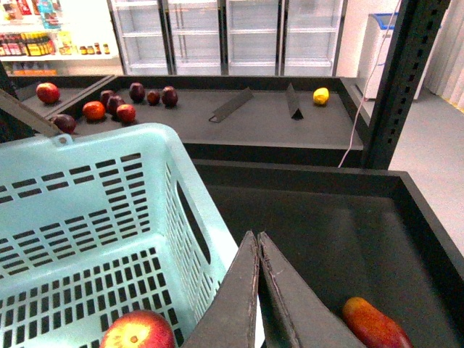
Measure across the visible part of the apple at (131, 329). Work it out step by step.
Real size ≈ 6.6 cm
Edge pixels: (108, 329), (171, 329)
Size in pixels = 171 − 108 = 63 px
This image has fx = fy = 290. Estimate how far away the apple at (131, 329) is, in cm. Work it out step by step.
Depth = focal length × real size ÷ size in pixels = 290 × 6.6 ÷ 63 = 30.4 cm
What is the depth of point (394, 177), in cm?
74.3
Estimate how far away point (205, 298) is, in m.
0.31
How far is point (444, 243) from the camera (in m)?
0.57
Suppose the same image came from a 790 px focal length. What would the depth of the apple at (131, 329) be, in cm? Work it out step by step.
Depth = focal length × real size ÷ size in pixels = 790 × 6.6 ÷ 63 = 82.8 cm
